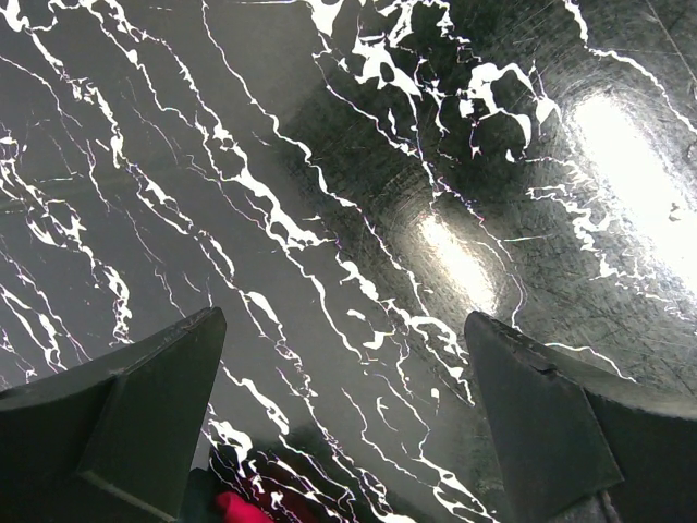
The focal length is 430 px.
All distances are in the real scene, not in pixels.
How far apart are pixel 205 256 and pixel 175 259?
26 millimetres

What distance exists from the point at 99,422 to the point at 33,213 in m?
0.32

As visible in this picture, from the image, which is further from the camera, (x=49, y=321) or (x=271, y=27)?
(x=49, y=321)

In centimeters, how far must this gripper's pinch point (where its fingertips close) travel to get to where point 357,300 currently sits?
10.5

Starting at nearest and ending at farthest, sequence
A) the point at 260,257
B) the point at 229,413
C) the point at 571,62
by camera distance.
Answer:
the point at 571,62 → the point at 260,257 → the point at 229,413

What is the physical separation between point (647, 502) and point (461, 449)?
0.733 feet

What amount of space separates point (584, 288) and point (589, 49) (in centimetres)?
10.8

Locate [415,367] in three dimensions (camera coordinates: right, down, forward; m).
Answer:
(0.040, 0.062, 0.258)

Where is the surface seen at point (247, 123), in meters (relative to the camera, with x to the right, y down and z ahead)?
(-0.057, -0.079, 0.237)

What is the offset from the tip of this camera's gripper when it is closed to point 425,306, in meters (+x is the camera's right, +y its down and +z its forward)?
(0.045, 0.004, 0.092)

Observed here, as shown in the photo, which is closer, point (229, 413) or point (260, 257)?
point (260, 257)

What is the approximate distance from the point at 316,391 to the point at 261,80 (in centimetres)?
19.8

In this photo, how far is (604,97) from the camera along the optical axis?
0.18 meters

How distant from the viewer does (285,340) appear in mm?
284

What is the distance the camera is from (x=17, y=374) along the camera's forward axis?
41.1cm

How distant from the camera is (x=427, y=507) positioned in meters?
0.30

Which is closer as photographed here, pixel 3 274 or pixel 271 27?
pixel 271 27

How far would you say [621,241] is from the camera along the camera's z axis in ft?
0.64

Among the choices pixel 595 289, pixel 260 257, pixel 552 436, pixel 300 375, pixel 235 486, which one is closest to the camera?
pixel 552 436

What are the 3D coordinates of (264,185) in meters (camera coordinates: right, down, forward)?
(-0.050, -0.047, 0.248)

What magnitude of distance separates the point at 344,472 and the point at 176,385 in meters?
0.24

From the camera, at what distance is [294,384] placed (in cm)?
29.5

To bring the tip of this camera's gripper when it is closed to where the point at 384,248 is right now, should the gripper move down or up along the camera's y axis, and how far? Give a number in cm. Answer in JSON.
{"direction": "up", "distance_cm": 2.8}

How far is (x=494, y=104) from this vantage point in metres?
0.19

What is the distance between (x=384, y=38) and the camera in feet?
0.65

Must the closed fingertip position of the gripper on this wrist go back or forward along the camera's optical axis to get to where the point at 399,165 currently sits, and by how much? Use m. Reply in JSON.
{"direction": "forward", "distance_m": 0.068}

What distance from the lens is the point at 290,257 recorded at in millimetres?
260
